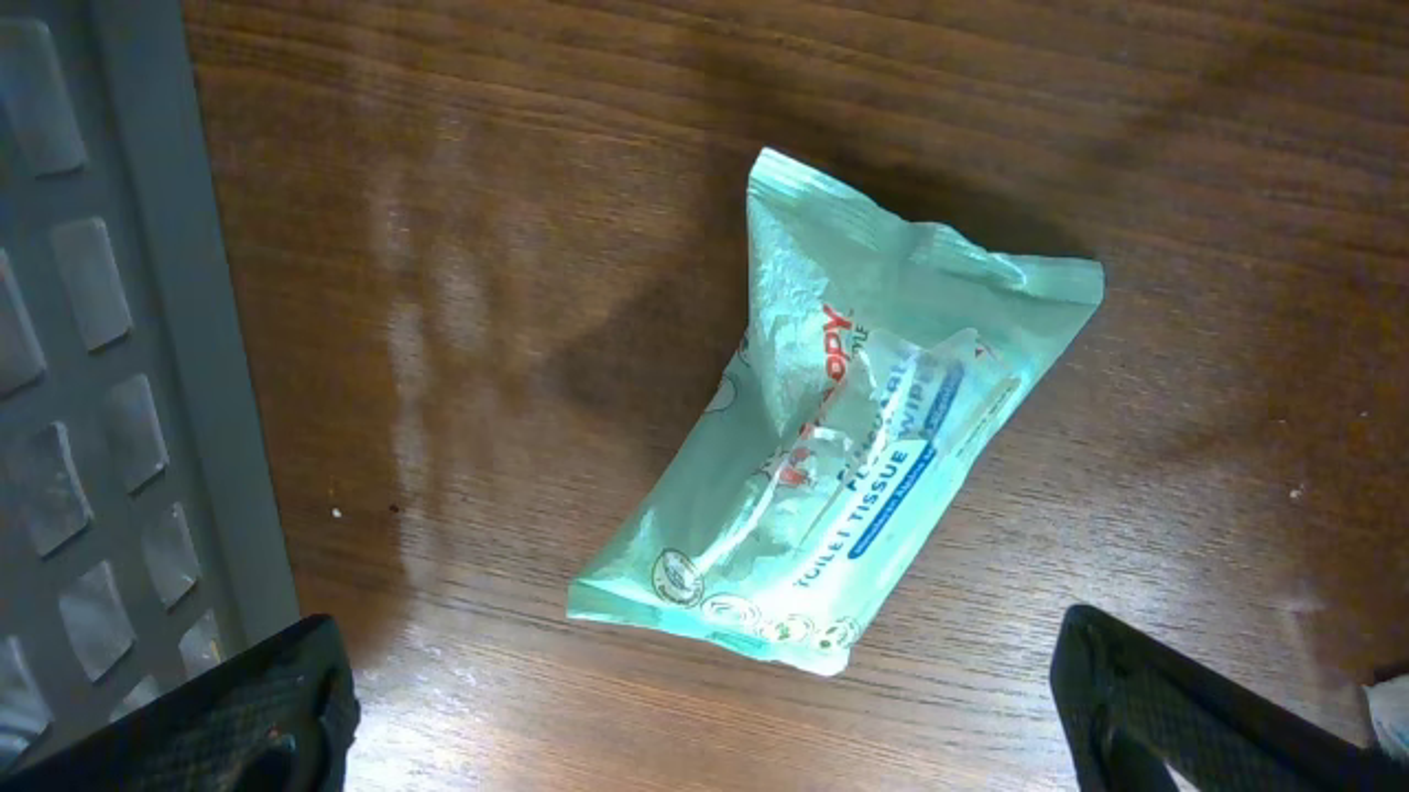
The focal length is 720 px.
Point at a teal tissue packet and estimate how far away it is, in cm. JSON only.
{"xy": [912, 328], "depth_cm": 14.5}
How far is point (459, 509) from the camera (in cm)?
22.7
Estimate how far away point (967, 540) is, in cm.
20.1
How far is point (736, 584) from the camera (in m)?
0.163
